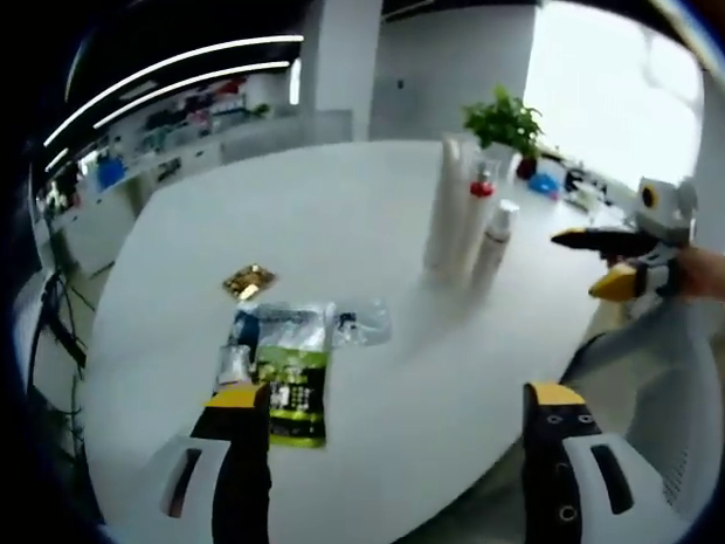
Query: Taking 40 cm as the threshold, is the spot at pixel x=256, y=377 beyond it from the camera?
Result: Nope.
Query: I'd like the distance from the camera to the spot at pixel x=199, y=162. Measure in cm.
Result: The distance from the camera to the spot at pixel x=199, y=162 is 163.3 cm.
Query: Give me the direct distance from the spot at pixel x=578, y=160 to the spot at pixel x=501, y=97. Measure in cm.
Result: The distance separating the spot at pixel x=578, y=160 and the spot at pixel x=501, y=97 is roughly 143.5 cm.
Query: Roughly how much farther back than the spot at pixel x=202, y=268 is the spot at pixel x=501, y=97? Measure in cm.
Result: The distance from the camera to the spot at pixel x=501, y=97 exceeds that to the spot at pixel x=202, y=268 by 39.6 cm.
Query: Camera-to-spot at pixel x=208, y=119 range? Measure in cm.
Result: The camera is separated from the spot at pixel x=208, y=119 by 311.9 cm.
